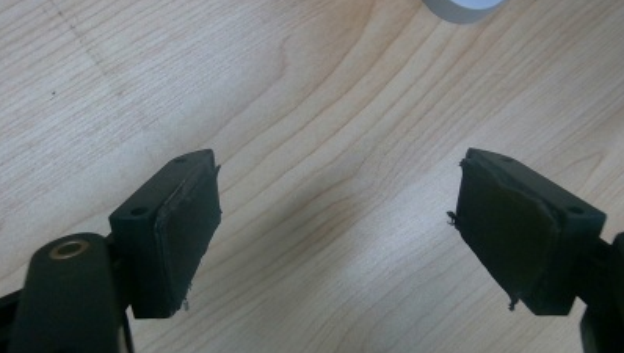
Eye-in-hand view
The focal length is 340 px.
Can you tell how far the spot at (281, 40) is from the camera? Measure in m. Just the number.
0.152

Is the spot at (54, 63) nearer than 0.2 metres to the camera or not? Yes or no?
yes

